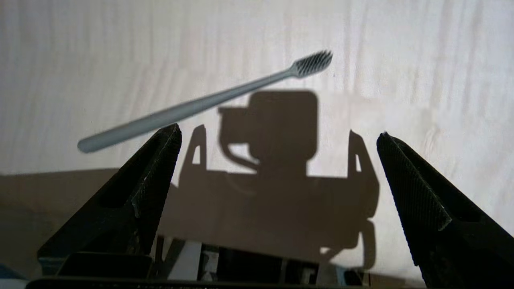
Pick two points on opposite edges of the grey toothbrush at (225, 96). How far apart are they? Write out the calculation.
Real size ≈ 19.3 cm
Opposite edges: (80, 150), (331, 57)
Size in the image = √((331 - 80)² + (150 - 57)²) = 268 px
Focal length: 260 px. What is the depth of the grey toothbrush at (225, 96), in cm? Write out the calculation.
Depth = focal length · real size / size in the image = 260 · 19.3 / 268 = 18.7 cm
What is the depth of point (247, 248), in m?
0.190
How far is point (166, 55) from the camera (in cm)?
18.1
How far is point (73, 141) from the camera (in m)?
0.189
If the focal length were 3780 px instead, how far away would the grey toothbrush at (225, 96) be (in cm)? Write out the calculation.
Depth = focal length · real size / size in the image = 3780 · 19.3 / 268 = 272.2 cm
